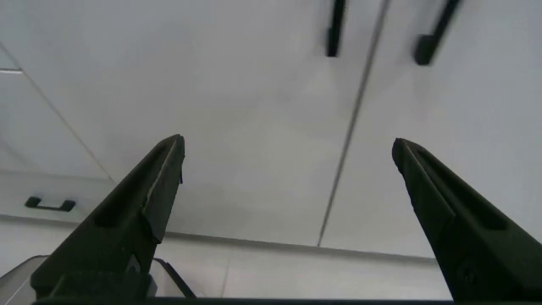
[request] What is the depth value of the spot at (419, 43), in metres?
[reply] 0.234 m
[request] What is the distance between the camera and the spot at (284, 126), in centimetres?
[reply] 34.9 cm
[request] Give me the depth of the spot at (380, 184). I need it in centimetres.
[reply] 39.9 cm
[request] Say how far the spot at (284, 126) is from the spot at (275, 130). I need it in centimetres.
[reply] 1.5 cm
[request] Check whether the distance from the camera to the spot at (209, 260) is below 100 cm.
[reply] Yes
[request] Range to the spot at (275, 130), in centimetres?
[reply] 35.7 cm
